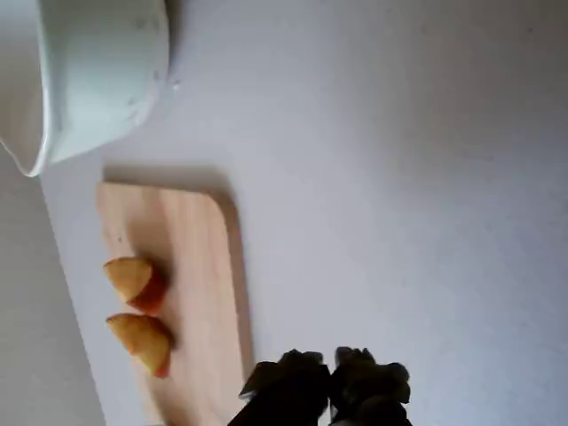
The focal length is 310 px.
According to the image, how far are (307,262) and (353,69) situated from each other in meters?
0.08

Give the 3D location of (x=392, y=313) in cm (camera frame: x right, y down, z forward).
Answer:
(5.1, 3.1, 11.8)

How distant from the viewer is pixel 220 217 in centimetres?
15.4

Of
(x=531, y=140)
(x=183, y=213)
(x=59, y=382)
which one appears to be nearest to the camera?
(x=531, y=140)

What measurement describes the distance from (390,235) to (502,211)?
1.27 inches

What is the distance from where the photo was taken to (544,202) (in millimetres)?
80

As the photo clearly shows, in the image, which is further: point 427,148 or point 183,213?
point 183,213

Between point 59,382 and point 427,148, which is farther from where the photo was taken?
point 59,382

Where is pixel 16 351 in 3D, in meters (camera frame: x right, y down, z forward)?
(-0.332, 0.162, 0.420)

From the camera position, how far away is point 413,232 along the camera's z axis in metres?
0.10

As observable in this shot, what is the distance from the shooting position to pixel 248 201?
0.15 meters

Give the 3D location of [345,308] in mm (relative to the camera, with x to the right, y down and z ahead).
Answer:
(37, 32, 131)

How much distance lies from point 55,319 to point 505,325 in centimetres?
52.1

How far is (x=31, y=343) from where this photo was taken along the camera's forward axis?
43.1cm

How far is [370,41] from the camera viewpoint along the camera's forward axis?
0.316 feet

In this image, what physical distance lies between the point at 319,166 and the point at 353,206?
2.0cm

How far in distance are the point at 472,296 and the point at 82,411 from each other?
565 millimetres

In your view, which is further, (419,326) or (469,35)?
(419,326)

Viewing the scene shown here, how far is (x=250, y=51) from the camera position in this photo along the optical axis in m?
0.12

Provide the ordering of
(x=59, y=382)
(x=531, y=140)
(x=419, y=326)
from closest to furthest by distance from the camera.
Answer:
1. (x=531, y=140)
2. (x=419, y=326)
3. (x=59, y=382)

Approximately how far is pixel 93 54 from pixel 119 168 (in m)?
0.13

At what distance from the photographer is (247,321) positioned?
17.3 cm

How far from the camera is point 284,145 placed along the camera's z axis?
0.13 metres
